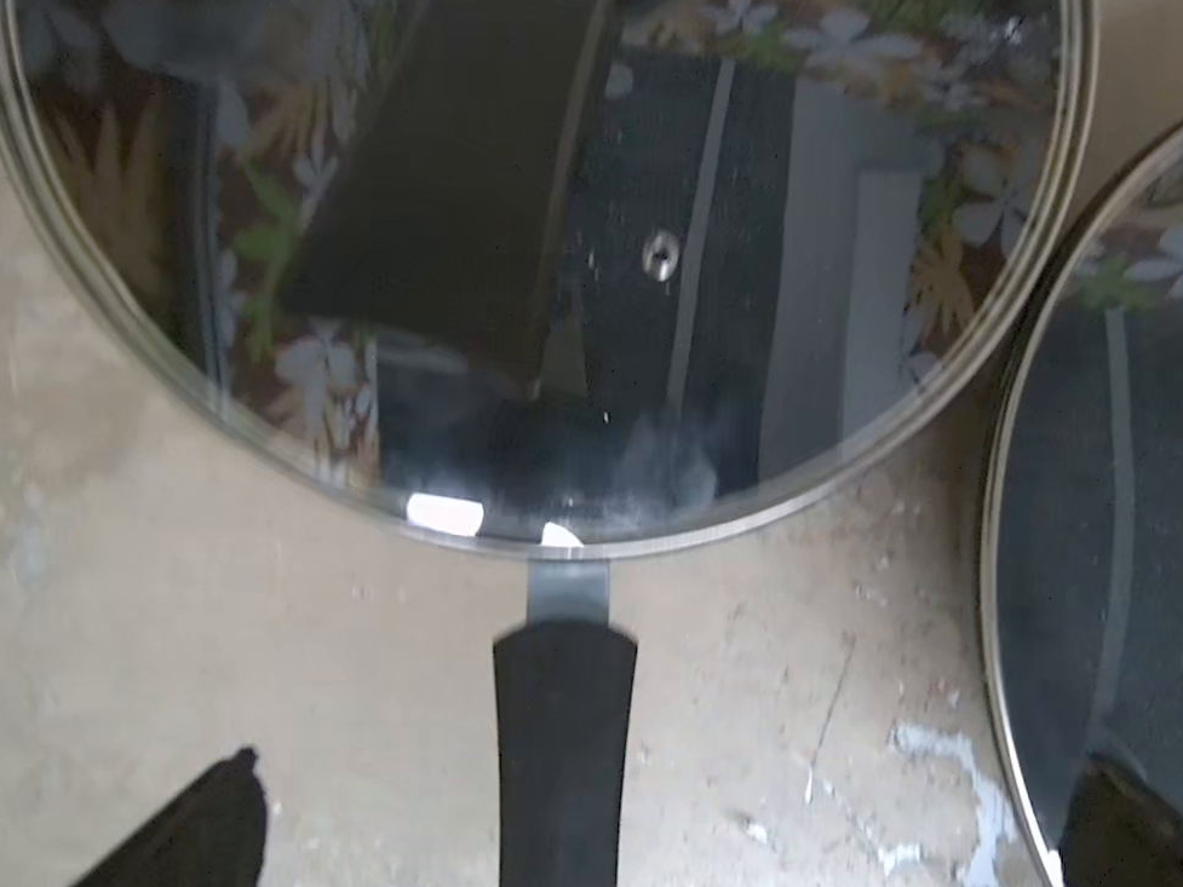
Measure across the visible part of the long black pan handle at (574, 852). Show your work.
True size ≈ 2.9 cm
Opposite edges: (500, 852), (617, 853)
Apparent size = sqrt((617 - 500)^2 + (853 - 852)^2) = 117 px
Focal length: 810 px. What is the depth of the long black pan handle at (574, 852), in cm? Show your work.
Distance from the camera = focal length * true size / apparent size = 810 * 2.9 / 117 = 20.1 cm
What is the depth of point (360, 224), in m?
0.130
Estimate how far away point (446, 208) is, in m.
0.131
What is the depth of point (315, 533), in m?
0.283
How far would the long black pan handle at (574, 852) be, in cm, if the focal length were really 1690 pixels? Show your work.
Distance from the camera = focal length * true size / apparent size = 1690 * 2.9 / 117 = 41.9 cm
